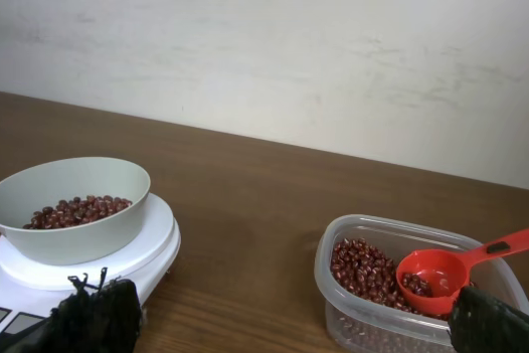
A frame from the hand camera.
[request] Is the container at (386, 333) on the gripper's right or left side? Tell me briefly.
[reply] Right, no doubt.
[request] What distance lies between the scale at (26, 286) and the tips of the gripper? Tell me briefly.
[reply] roughly 272 mm
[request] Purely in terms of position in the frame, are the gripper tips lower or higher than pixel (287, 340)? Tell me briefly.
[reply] The gripper tips are higher in the frame.
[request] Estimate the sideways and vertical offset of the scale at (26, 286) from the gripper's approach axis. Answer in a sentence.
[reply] It's 216 mm to the left and 110 mm down in the gripper's frame.
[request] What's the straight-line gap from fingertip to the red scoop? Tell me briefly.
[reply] Around 246 mm, I'd say.
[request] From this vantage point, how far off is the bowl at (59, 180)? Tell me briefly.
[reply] 317 mm or so.
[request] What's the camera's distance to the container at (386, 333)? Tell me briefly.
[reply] 240 mm.
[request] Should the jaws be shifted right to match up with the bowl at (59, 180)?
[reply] no
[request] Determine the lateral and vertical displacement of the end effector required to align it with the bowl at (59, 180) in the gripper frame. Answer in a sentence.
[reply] It's 237 mm to the left and 61 mm down in the gripper's frame.
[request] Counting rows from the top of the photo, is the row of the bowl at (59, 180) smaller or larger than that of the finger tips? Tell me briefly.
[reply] The row number is smaller for the bowl at (59, 180).
